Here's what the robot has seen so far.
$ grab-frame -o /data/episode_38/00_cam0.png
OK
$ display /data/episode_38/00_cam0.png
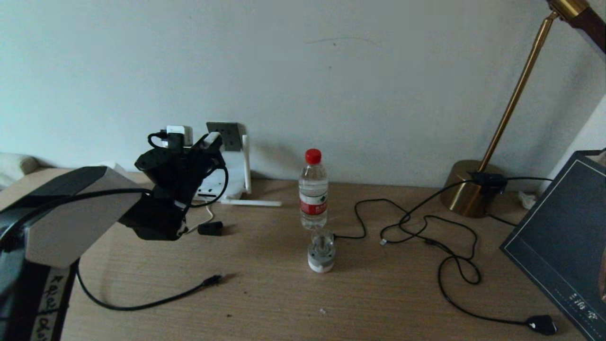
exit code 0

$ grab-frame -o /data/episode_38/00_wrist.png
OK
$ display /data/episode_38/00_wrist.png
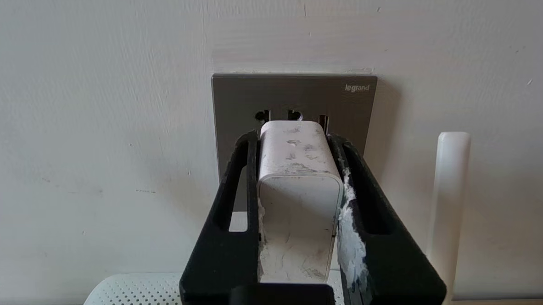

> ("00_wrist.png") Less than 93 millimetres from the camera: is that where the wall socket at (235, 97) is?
No.
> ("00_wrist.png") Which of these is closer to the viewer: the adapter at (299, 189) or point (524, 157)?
adapter at (299, 189)
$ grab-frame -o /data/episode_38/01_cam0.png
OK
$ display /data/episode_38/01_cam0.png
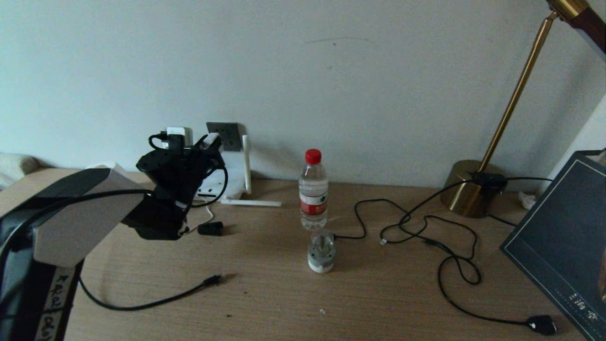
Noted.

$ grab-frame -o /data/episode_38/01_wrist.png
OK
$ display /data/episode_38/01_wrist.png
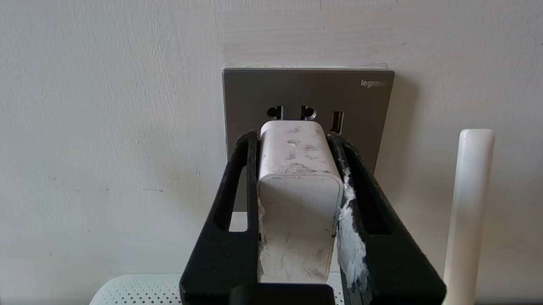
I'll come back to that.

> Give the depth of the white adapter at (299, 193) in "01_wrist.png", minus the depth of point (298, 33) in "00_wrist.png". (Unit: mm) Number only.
-58
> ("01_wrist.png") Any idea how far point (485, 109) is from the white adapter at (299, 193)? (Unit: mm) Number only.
136
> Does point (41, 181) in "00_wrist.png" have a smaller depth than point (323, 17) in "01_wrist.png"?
No.
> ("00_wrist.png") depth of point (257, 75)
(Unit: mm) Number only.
154
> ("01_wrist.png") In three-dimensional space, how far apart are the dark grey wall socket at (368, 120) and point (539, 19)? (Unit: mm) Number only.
91
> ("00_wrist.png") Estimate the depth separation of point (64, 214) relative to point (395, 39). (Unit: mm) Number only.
44
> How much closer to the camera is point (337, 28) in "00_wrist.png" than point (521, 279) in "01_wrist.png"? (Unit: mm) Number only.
76
